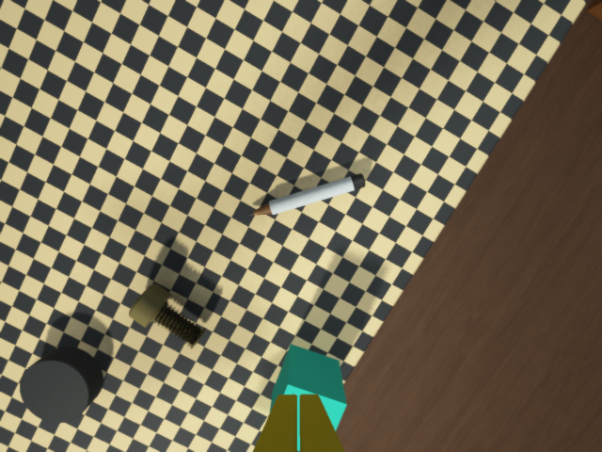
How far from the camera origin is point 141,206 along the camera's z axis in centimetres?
29.7

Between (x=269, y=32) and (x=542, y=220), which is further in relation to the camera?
(x=542, y=220)

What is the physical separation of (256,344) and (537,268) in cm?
127.3

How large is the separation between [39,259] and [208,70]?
20.6 cm

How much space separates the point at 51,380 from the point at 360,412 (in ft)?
4.18

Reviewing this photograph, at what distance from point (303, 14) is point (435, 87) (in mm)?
112

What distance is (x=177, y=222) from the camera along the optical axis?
29.9cm

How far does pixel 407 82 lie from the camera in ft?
0.92

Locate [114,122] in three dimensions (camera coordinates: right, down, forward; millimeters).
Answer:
(-144, -79, 286)

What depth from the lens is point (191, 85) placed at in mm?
281

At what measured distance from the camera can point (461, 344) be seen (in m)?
1.31

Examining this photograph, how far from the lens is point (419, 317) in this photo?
1299mm

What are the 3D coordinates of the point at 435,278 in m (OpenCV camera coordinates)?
(0.460, 0.179, 1.275)

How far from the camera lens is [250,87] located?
281 mm

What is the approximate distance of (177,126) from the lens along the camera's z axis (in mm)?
287

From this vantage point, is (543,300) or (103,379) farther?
(543,300)

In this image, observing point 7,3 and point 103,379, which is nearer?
point 7,3
